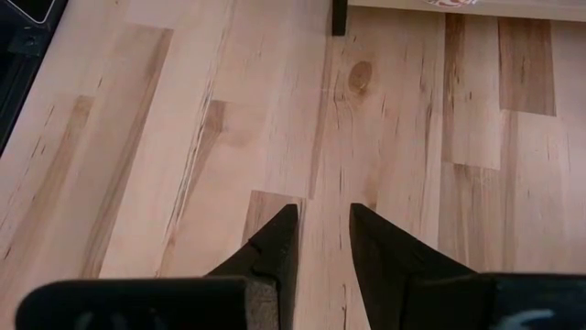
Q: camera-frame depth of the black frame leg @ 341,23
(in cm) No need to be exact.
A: 24
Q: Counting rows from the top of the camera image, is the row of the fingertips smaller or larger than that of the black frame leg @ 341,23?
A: larger
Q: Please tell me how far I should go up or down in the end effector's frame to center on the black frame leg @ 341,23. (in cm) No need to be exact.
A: up 8
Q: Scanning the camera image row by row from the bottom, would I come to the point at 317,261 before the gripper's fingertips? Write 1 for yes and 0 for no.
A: 1
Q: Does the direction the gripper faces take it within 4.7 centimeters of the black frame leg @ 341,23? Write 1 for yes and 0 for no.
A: 0
